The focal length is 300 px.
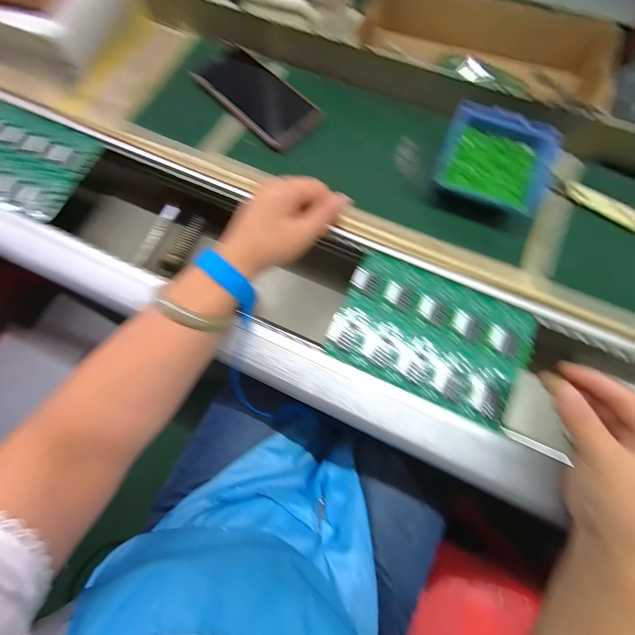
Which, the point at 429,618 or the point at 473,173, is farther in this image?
the point at 429,618

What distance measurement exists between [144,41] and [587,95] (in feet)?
2.10

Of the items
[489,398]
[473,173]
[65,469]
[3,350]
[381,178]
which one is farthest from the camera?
[3,350]

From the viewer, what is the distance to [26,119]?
0.40m

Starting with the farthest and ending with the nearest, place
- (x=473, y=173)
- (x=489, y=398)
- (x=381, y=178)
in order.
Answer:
(x=381, y=178) > (x=473, y=173) > (x=489, y=398)

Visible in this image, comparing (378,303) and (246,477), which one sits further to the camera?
(246,477)

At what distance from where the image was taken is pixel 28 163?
379 millimetres

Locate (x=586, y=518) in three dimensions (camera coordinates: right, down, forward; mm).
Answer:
(196, 147, 220)

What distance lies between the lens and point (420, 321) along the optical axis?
30.7cm

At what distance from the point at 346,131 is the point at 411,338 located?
24.6 centimetres

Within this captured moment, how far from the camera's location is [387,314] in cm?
31.1

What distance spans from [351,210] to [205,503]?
382mm

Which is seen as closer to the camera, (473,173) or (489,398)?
(489,398)

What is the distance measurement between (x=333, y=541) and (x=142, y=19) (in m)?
0.70

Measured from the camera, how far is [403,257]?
32.8 cm

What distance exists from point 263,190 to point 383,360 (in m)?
0.19

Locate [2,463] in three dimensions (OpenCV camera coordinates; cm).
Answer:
(-21.8, 10.1, 21.0)

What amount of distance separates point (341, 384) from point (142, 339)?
0.586ft

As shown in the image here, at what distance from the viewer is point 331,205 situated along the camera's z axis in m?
0.28

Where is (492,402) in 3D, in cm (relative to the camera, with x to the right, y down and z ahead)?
(16.5, 8.0, 28.5)

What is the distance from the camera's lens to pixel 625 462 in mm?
201

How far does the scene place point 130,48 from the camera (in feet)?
1.31

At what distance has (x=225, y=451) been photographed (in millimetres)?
420
